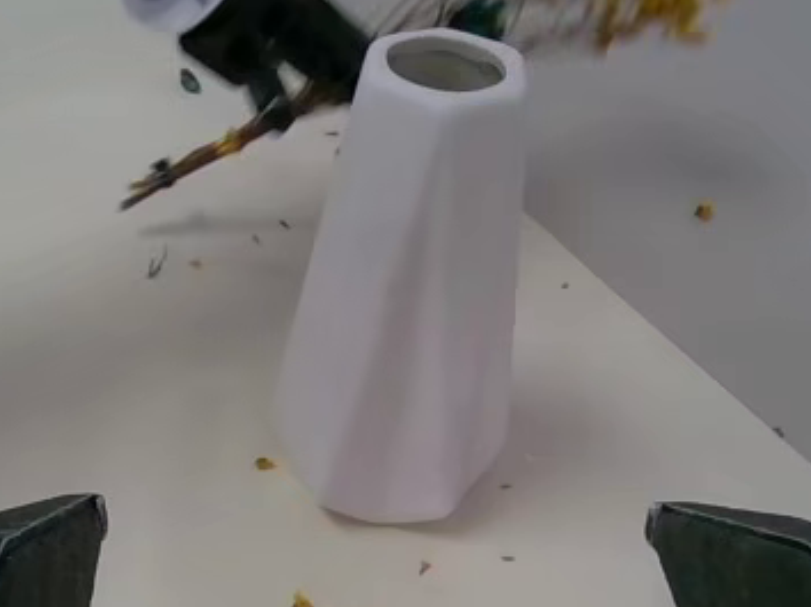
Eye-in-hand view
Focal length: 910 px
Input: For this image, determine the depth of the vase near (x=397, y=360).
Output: Roughly 25.9 centimeters.
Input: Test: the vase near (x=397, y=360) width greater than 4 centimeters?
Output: Yes.
